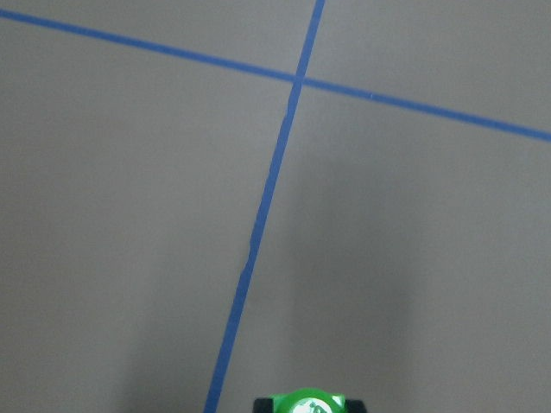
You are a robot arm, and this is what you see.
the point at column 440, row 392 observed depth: 0.35 m.
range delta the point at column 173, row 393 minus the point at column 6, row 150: -0.07 m.
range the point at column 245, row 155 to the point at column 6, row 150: 0.25 m.
